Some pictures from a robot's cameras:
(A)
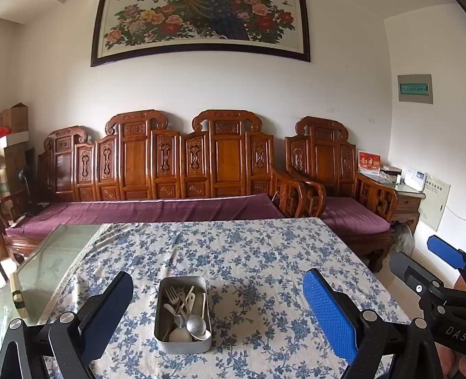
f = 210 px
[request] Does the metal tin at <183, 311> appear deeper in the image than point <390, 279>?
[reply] no
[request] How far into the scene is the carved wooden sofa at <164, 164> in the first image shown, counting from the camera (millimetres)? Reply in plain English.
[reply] Roughly 1507 mm from the viewpoint.
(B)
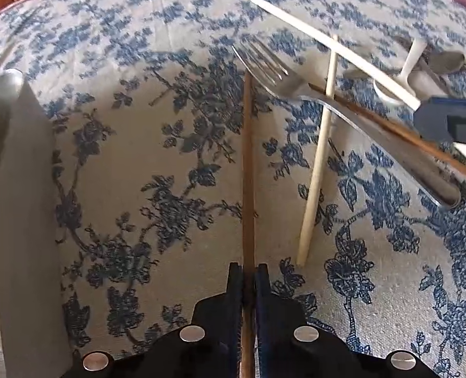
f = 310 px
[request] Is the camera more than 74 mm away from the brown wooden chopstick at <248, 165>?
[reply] yes
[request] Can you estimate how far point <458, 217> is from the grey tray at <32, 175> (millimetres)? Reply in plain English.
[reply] Estimated: 241 mm.
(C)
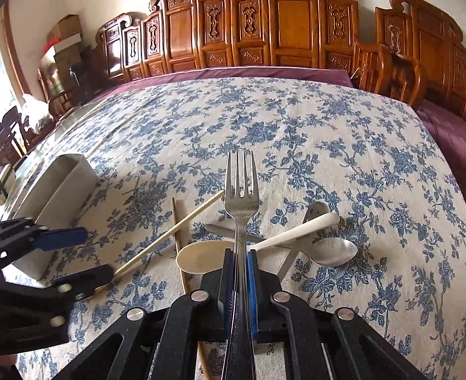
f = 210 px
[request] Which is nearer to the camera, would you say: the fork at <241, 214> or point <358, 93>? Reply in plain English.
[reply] The fork at <241, 214> is in front.
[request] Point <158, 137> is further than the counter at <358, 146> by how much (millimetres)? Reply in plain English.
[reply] Point <158, 137> is 84 mm farther back.
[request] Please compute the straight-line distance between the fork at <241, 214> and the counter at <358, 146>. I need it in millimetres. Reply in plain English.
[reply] Just about 227 mm.
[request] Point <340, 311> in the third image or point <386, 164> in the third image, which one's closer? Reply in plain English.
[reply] That's point <340, 311> in the third image.
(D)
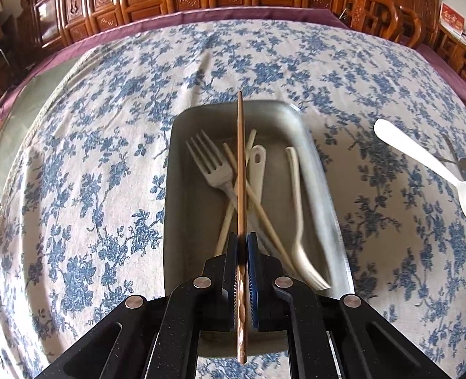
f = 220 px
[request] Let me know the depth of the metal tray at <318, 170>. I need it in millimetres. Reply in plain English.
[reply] 162 mm.
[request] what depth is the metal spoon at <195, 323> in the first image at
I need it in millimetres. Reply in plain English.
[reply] About 392 mm.
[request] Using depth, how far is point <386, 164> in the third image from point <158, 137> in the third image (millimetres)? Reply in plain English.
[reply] approx 370 mm
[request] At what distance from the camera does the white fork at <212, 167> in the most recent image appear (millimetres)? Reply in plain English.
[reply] It's roughly 212 mm from the lens.
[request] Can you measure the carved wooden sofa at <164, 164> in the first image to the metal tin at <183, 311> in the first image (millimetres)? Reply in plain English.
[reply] It comes to 1222 mm.
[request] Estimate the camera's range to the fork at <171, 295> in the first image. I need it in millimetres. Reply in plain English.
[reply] 492 mm.
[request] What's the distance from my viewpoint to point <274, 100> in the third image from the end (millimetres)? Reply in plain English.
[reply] The depth is 201 mm.
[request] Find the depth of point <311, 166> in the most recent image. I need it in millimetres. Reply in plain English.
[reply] I'd estimate 177 mm.
